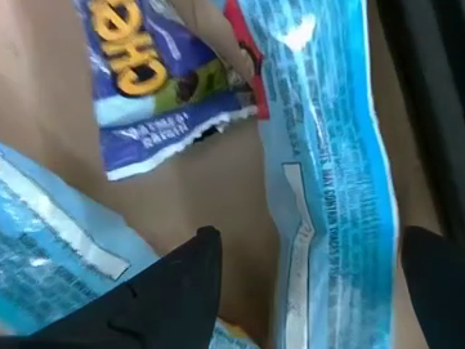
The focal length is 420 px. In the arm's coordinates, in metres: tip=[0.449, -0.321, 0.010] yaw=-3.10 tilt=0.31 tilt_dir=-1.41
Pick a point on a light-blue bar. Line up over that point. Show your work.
Light-blue bar: pixel (323, 168)
Going straight down, the gripper lands at: (322, 247)
Gap right in the picture ≈ -0.001 m
Gap up in the picture ≈ 0.021 m
Picture right, in the arm's axes = (cos(yaw), sin(yaw)) = (cos(-3.10), sin(-3.10)) = (-0.999, -0.042)
Picture up, in the arm's axes = (-sin(yaw), cos(yaw)) = (0.042, -0.999)
Move = gap right · picture right + gap up · picture up = -0.001 · (-0.999, -0.042) + 0.021 · (0.042, -0.999) = (0.002, -0.021) m
Target = tip + move = (0.449, -0.321) + (0.002, -0.021) = (0.451, -0.342) m
Distance to move = √(0.002² + (-0.021)²) = 0.021 m
Lined up already (within 0.02 m)? 0.021 ≥ 0.02, so no
